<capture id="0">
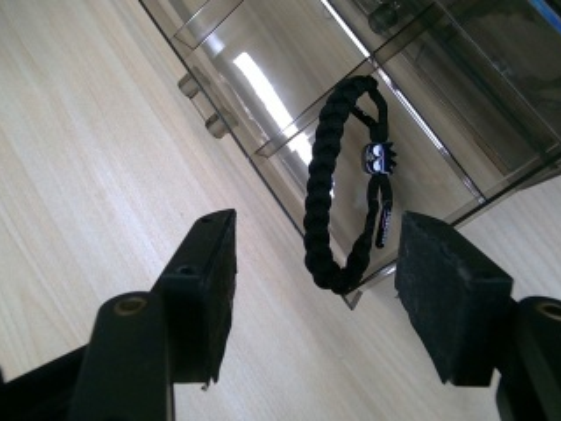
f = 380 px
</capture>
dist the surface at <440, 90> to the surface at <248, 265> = 13.4 cm
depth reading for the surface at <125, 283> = 20.6 cm
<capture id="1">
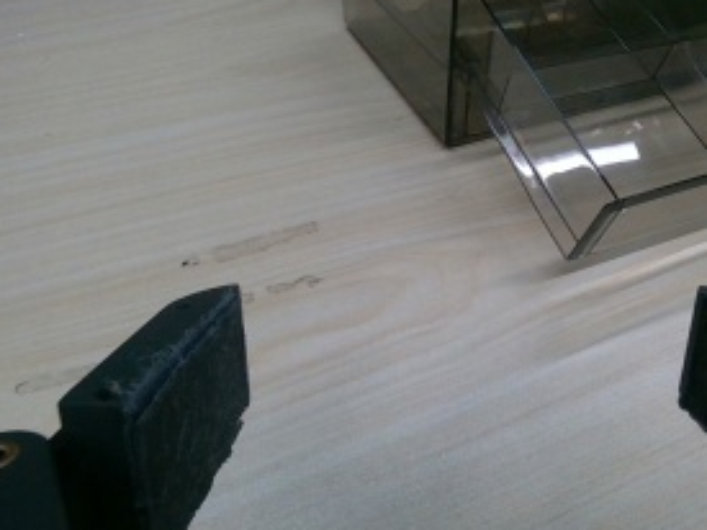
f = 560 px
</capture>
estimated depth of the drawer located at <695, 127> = 24.5 cm
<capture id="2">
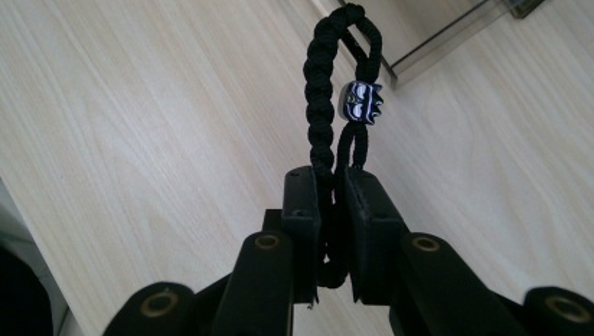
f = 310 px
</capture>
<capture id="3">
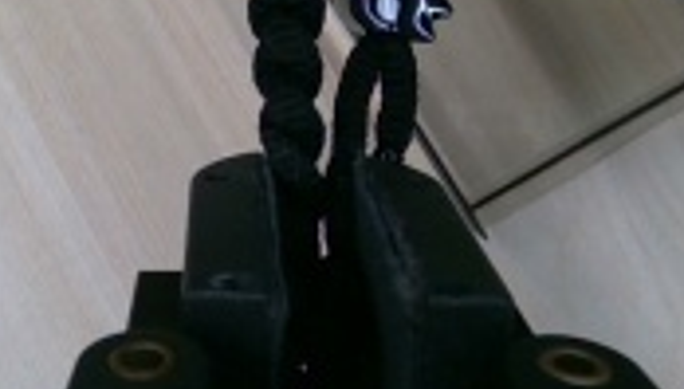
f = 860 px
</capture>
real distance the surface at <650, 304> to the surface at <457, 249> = 15.0 cm
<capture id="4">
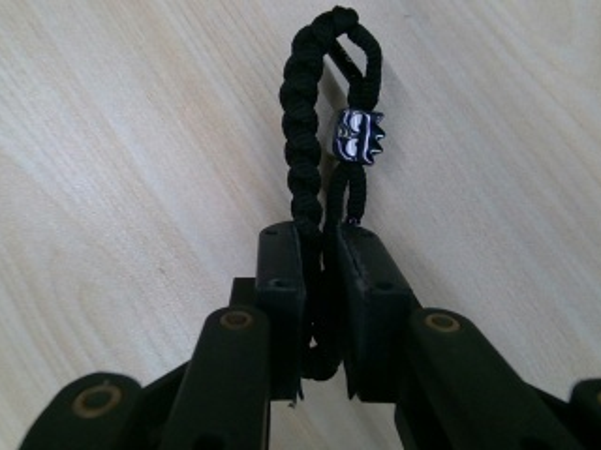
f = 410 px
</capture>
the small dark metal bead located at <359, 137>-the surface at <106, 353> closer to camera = the small dark metal bead located at <359, 137>
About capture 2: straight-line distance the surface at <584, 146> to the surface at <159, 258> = 25.5 cm
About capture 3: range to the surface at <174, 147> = 20.9 cm
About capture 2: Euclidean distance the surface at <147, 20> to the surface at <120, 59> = 3.0 cm
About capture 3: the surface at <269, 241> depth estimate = 8.1 cm
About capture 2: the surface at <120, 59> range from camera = 19.5 cm
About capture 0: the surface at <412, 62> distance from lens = 19.7 cm
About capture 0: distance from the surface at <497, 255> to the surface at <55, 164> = 24.3 cm
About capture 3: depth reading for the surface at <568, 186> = 21.6 cm
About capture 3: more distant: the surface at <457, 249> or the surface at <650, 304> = the surface at <650, 304>
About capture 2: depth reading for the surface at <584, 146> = 17.9 cm
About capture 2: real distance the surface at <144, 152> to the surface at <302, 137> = 9.6 cm
